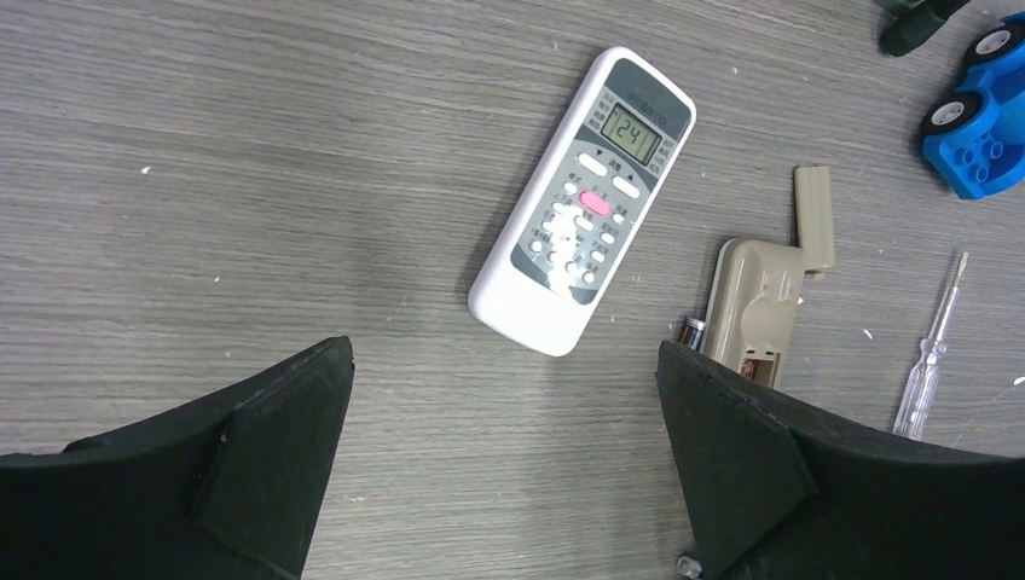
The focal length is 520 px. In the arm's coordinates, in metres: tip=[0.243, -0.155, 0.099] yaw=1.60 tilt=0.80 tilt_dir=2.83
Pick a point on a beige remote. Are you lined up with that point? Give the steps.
Beige remote: at (752, 309)
Where the gripper would land if lowered straight down: (439, 308)
Offset right in the image ≈ 0.152 m
Offset up in the image ≈ -0.003 m
Image right, in the arm's axes = (cos(yaw), sin(yaw)) = (cos(1.60), sin(1.60)) = (-0.029, 1.000)
Image up, in the arm's axes = (-sin(yaw), cos(yaw)) = (-1.000, -0.029)
Move = offset right * image right + offset up * image up = 0.152 * (-0.029, 1.000) + (-0.003) * (-1.000, -0.029) = (-0.001, 0.152) m
New position = tip + move = (0.243, -0.155) + (-0.001, 0.152) = (0.242, -0.003) m
Distance to move = sqrt((-0.001)^2 + 0.152^2) = 0.152 m
Lined up (within 0.02 m)? 0.152 >= 0.02, so no
